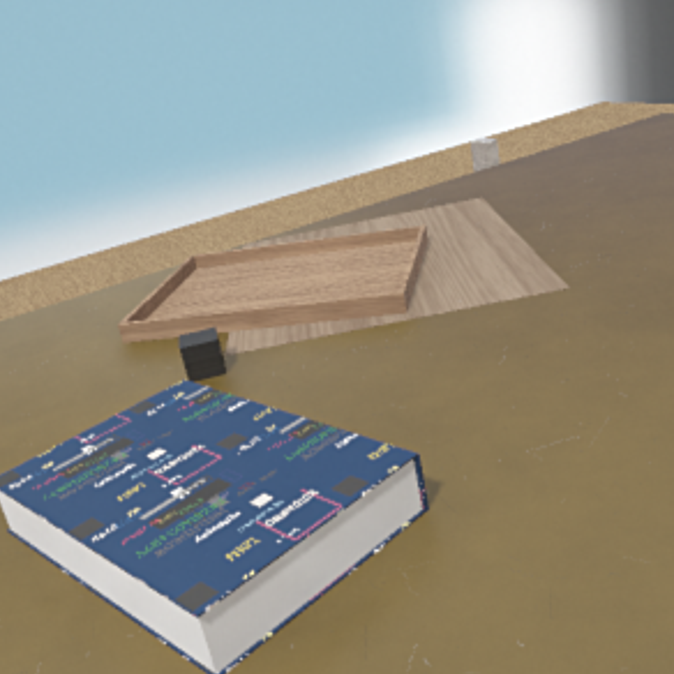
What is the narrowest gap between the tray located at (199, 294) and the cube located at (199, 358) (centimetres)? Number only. 5.4
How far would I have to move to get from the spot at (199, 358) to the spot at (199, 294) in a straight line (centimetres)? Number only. 18.6
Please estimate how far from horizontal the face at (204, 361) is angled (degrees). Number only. 90
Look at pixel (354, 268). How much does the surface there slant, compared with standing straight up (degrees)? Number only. 90
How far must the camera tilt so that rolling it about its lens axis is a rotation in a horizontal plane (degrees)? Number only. 68
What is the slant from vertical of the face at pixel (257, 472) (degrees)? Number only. 90
